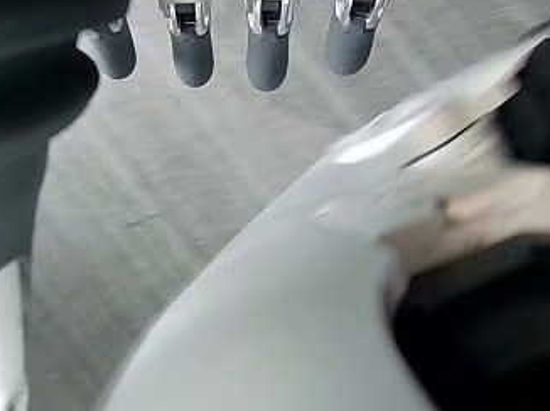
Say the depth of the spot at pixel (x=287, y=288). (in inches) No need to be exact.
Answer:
4 in
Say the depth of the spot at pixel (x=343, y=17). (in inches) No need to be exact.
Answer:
6 in
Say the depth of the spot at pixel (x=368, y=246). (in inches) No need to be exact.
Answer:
5 in
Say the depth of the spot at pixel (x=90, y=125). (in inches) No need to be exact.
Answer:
29 in
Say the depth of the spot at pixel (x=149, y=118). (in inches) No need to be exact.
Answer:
28 in
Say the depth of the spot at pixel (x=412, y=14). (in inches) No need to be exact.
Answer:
23 in
